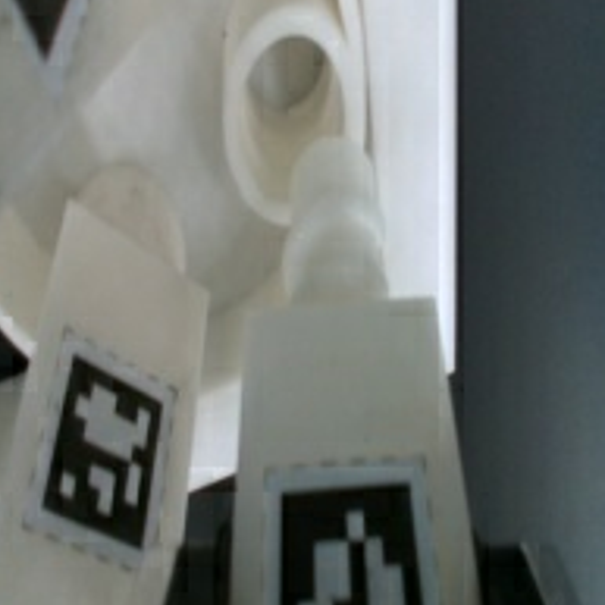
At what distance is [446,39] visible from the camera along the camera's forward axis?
11.5 centimetres

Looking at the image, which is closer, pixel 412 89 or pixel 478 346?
pixel 412 89

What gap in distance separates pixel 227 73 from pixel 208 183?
3.2 cm

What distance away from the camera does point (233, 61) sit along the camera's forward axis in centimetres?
11.8

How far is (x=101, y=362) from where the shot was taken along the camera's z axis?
115mm

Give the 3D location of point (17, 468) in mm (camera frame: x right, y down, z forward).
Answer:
(-56, 19, 100)

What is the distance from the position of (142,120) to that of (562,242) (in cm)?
14.8

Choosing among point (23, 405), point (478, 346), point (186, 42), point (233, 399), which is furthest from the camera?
point (478, 346)

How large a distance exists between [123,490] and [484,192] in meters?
0.126

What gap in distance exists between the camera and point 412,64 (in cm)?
11.6

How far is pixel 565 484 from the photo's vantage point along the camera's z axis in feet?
0.800

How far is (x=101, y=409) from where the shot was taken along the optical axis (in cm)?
11.2

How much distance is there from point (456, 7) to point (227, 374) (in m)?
0.091

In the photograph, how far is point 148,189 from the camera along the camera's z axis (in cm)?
14.2

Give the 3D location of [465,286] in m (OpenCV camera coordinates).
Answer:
(0.062, -0.003, 0.185)

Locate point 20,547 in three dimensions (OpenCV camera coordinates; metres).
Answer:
(-0.054, 0.026, 0.097)

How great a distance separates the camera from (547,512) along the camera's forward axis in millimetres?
252

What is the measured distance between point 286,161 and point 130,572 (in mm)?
69

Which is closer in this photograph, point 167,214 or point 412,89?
point 412,89

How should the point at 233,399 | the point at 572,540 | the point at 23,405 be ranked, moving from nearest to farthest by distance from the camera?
the point at 23,405
the point at 233,399
the point at 572,540

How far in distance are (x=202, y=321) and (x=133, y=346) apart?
0.064ft

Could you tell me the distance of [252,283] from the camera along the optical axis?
162 millimetres

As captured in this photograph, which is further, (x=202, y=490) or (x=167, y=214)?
(x=202, y=490)
